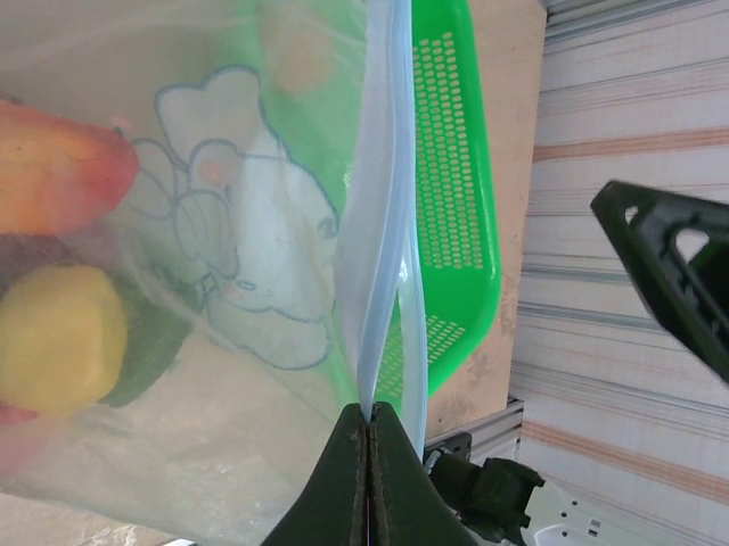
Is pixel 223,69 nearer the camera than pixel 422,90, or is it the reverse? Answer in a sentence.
Depth-wise, of pixel 223,69 and pixel 422,90, the nearer is pixel 223,69.
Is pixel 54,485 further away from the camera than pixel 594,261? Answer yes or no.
no
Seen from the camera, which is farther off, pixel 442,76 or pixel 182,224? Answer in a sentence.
Out of pixel 442,76 and pixel 182,224, the one further from the camera is pixel 442,76.
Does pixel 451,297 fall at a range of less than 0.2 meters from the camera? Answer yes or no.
no
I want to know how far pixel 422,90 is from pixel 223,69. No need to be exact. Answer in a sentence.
Going straight from pixel 422,90 to pixel 223,69 covers 0.22 meters.
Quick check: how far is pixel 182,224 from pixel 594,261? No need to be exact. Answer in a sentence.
A straight line from pixel 182,224 to pixel 594,261 would be 0.71 meters long.
